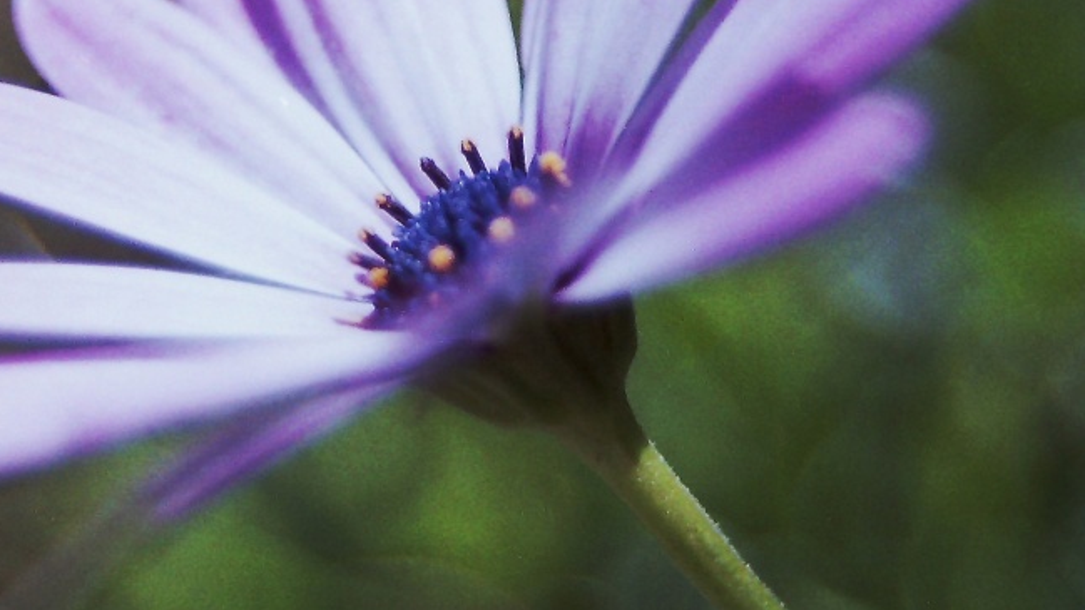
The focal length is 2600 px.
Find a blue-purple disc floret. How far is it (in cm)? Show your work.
Location: (448, 231)
Edge pixels: (368, 323), (524, 162)
Size in pixels = √((524 − 368)² + (323 − 162)²) = 224 px
True size ≈ 1.1 cm
Distance = focal length × true size ÷ size in pixels = 2600 × 1.1 ÷ 224 = 12.8 cm
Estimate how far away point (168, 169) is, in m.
0.12
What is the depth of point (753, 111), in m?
0.09
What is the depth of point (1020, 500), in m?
0.17
